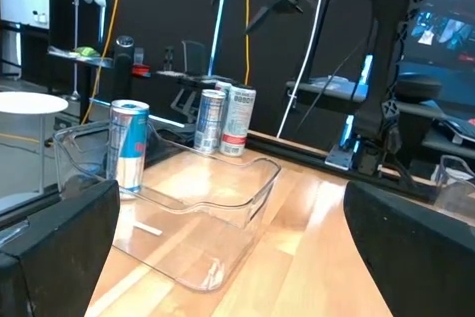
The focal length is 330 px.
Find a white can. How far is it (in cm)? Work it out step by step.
Pixel: (241, 98)
Opposite edges: (230, 155), (243, 86)
Apparent size = sqrt((243 - 230)^2 + (155 - 86)^2) = 70 px
Physical size ≈ 15.4 cm
Distance = focal length * physical size / apparent size = 330 * 15.4 / 70 = 72.6 cm
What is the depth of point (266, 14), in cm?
48.4
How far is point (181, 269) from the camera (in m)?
0.362
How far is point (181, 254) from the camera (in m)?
0.386
